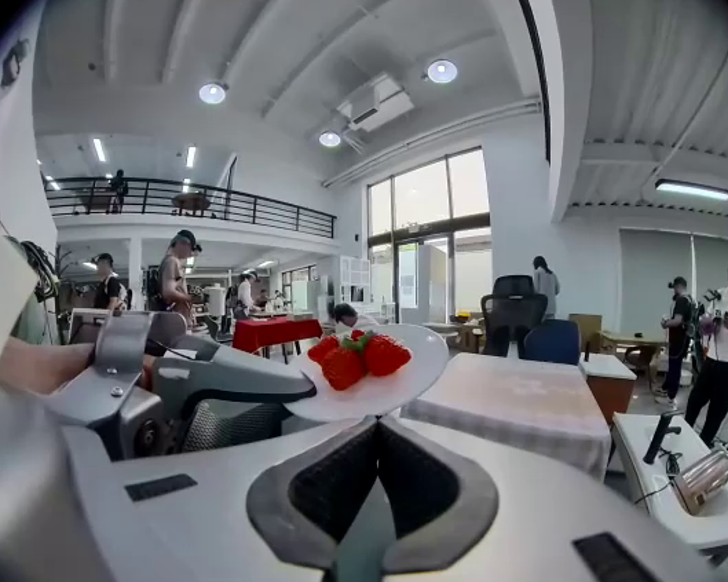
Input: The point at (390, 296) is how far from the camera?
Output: About 564.3 cm
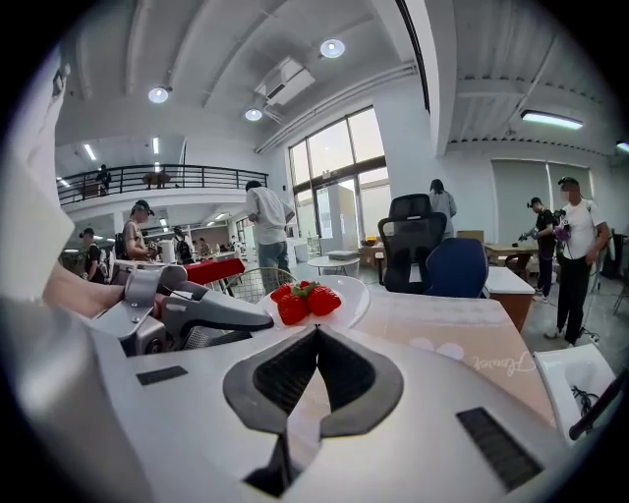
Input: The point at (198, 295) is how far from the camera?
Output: About 12.3 cm
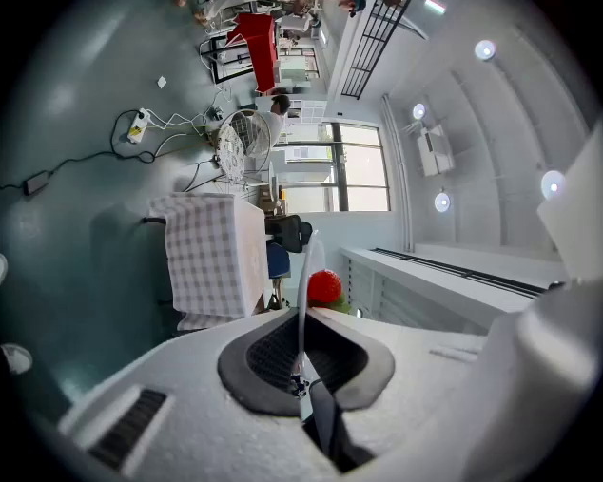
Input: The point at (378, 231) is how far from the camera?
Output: About 451.4 cm
